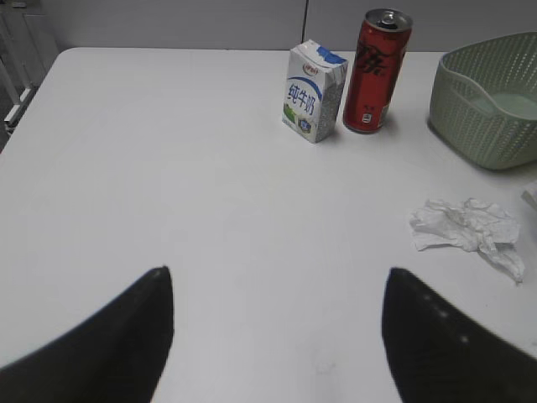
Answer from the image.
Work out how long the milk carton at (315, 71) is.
Somewhere around 4.3 inches.
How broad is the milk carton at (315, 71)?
That'd be about 2.7 inches.
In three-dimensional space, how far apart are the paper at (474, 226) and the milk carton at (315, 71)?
I get 9.0 inches.
